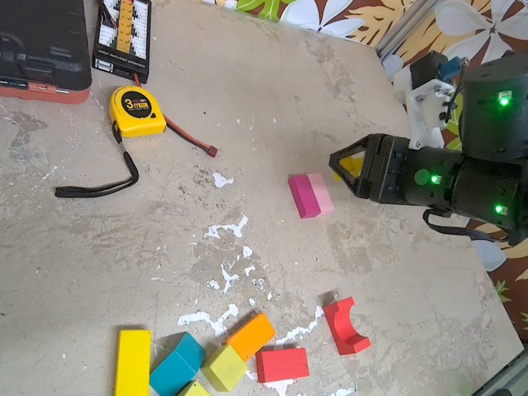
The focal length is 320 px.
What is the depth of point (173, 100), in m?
0.439
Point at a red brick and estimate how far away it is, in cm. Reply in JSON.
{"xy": [281, 365], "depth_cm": 35.1}
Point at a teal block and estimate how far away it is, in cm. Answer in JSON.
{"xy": [177, 366], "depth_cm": 29.4}
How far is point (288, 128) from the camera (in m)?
0.529
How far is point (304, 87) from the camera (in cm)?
59.4
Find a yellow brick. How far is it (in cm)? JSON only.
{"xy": [133, 366], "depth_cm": 28.5}
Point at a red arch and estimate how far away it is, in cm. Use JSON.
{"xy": [345, 326], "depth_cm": 41.7}
